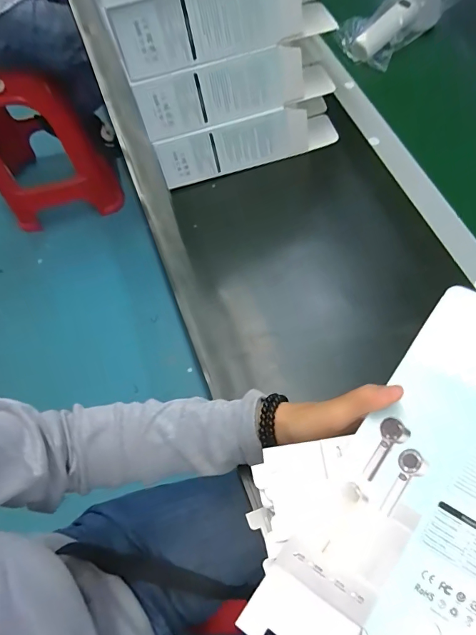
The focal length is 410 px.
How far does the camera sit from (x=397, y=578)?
191 mm

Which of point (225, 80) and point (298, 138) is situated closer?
point (225, 80)

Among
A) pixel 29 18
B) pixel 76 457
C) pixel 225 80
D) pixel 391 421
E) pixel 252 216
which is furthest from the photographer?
pixel 29 18

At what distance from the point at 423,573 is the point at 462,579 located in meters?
0.021

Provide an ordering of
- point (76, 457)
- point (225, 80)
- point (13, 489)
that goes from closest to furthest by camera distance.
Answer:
point (13, 489) → point (76, 457) → point (225, 80)

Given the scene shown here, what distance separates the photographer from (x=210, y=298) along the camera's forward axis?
489 mm

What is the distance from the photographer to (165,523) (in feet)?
1.499

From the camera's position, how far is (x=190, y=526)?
447mm

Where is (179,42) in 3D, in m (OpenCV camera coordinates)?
(-0.052, -0.261, 0.468)

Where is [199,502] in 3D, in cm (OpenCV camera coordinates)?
(-4.6, 22.5, 46.8)

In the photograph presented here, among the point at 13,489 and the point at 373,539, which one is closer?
the point at 373,539

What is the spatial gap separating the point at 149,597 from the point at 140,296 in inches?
56.28

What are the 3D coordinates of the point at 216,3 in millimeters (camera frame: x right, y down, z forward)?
(-15, -292, 460)

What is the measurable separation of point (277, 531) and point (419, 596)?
0.086m

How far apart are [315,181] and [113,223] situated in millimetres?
1241

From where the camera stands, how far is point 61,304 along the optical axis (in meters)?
1.777

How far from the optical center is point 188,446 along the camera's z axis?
32.6 centimetres

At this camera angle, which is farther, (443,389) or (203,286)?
(203,286)

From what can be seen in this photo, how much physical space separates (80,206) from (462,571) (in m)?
1.679

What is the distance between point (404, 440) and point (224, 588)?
357 millimetres

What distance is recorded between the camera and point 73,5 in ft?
2.788

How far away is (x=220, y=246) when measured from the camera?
0.536 m

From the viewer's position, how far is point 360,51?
65.9cm
